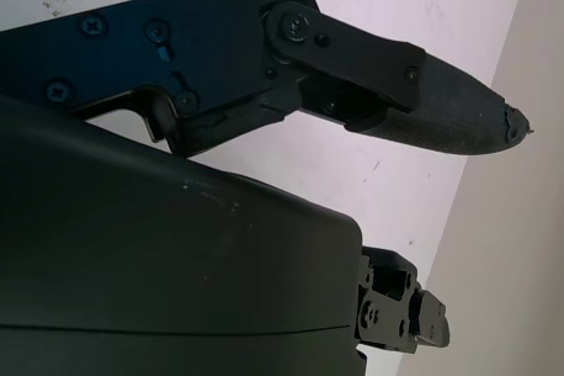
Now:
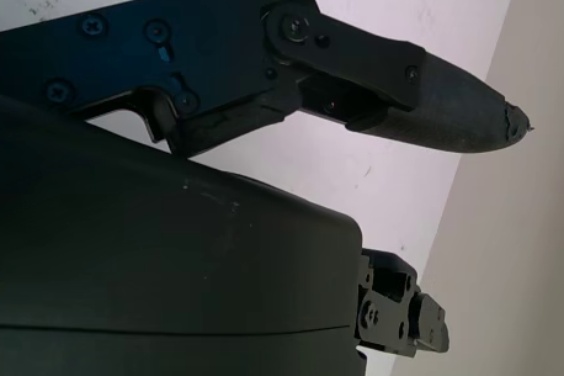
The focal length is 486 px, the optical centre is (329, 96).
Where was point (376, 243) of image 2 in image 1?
[378, 239]
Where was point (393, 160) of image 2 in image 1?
[400, 156]
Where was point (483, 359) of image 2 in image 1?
[490, 355]
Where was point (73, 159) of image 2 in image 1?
on the gripper
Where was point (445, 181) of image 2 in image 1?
[452, 178]
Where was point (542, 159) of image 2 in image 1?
[550, 156]
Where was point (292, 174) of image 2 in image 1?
[299, 168]
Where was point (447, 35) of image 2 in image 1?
[455, 31]
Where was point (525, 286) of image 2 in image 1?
[532, 283]
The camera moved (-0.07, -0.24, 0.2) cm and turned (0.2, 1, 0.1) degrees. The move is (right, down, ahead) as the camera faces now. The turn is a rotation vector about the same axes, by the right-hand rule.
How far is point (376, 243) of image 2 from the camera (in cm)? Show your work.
Match in image 1: (378, 239)
Lens distortion: small
With the camera's turn undone = (378, 239) rotated by (-0.2, -1, -0.1) degrees = (370, 241)
Shift in x = 370 - 376 = -6 px, too small to triangulate
Depth: about 42.9 cm
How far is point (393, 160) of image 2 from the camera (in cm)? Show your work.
Match in image 1: (400, 156)
Lens distortion: small
With the camera's turn undone = (400, 156) rotated by (-0.2, -1, -0.1) degrees = (391, 157)
Shift in y = 157 - 160 = -3 px, too small to triangulate
Depth: about 43.4 cm
